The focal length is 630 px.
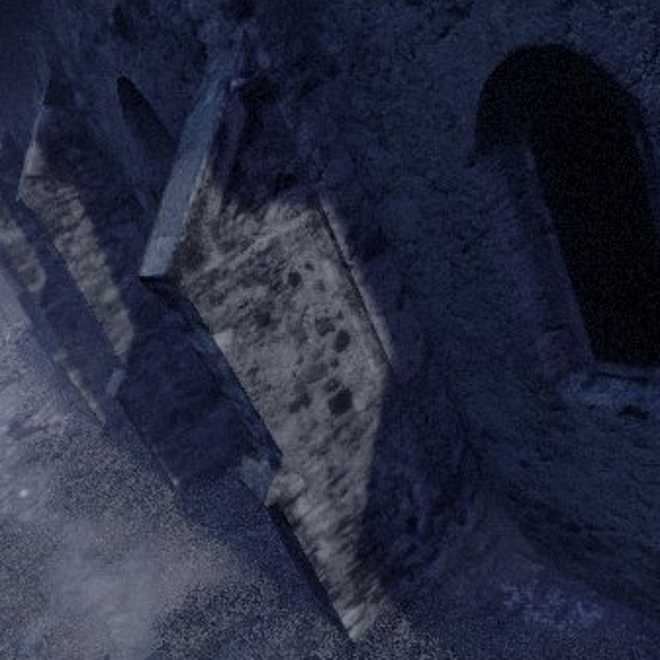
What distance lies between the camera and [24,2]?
22.8ft

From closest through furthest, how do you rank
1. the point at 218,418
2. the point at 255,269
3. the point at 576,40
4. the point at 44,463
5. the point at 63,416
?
the point at 576,40 < the point at 255,269 < the point at 218,418 < the point at 44,463 < the point at 63,416

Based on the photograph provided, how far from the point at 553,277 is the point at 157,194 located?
14.7ft

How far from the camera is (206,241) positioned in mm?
4280

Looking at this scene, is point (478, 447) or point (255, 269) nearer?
point (255, 269)

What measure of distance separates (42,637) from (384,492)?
5.52 m

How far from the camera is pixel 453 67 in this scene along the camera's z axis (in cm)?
374

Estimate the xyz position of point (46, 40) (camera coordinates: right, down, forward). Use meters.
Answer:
(-3.26, -3.28, 7.06)

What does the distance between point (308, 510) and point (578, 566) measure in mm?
2340

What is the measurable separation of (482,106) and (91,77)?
4.66 metres

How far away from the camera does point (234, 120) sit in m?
4.33

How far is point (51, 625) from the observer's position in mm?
7686

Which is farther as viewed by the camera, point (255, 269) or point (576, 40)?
point (255, 269)

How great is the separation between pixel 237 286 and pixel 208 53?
1.75 metres

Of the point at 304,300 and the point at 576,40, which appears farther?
the point at 304,300

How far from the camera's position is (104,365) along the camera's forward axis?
40.1ft

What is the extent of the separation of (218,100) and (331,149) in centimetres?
88

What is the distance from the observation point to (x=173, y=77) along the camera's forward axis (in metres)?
5.32

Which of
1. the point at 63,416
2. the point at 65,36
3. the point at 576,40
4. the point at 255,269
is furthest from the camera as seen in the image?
the point at 63,416

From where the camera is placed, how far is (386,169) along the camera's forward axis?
180 inches

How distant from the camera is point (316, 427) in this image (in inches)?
192

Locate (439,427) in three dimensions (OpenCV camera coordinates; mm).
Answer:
(892, 858, 5516)

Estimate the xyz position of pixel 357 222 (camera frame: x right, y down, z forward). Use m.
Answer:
(0.16, -0.78, 4.88)
